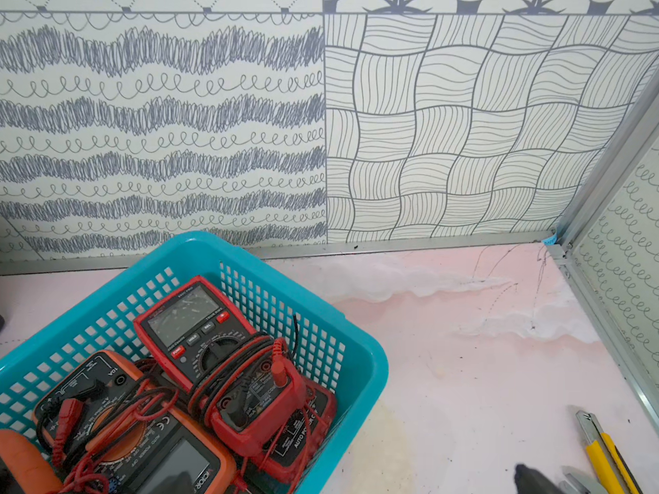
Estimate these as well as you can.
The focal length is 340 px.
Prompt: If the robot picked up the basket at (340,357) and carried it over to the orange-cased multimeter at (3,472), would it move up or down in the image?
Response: Down.

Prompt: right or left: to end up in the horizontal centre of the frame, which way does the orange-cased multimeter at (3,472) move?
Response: Right.

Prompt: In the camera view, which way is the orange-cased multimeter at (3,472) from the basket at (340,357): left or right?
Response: Left.

